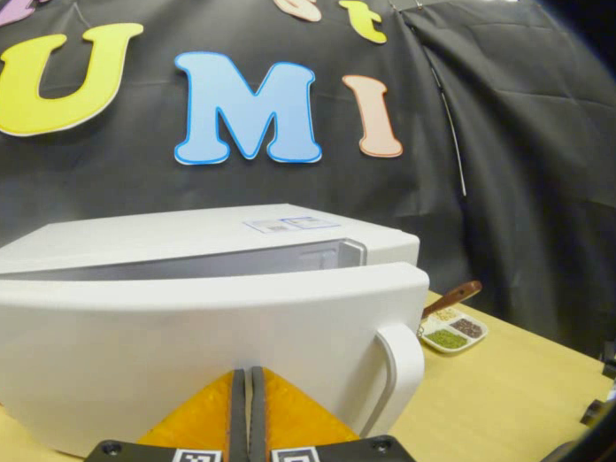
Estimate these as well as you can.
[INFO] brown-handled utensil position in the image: (x=454, y=296)
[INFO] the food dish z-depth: 51.2cm
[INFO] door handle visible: yes
